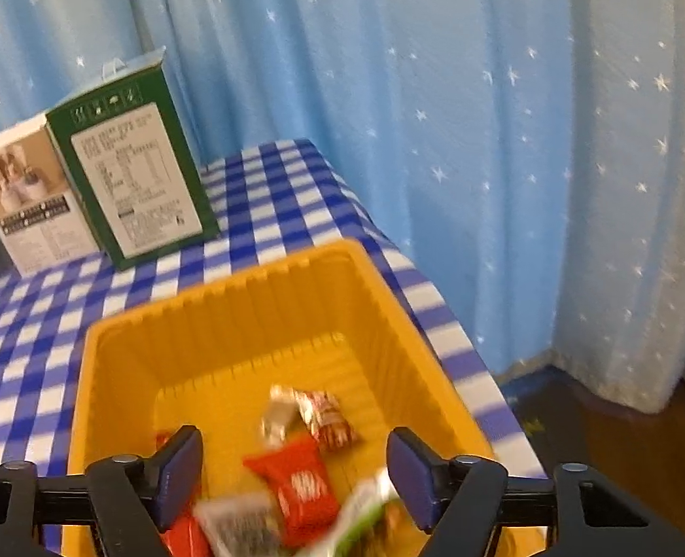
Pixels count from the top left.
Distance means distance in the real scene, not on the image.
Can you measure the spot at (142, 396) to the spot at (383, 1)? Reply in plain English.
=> Looks like 64.2 cm.
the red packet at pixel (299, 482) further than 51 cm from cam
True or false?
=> false
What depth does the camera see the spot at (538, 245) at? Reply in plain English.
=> It's roughly 95.1 cm from the lens.
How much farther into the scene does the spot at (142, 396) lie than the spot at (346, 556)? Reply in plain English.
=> By about 14.4 cm.
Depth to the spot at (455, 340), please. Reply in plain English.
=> The camera is 35.1 cm from the spot at (455, 340).
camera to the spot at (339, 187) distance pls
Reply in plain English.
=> Maybe 57.4 cm.
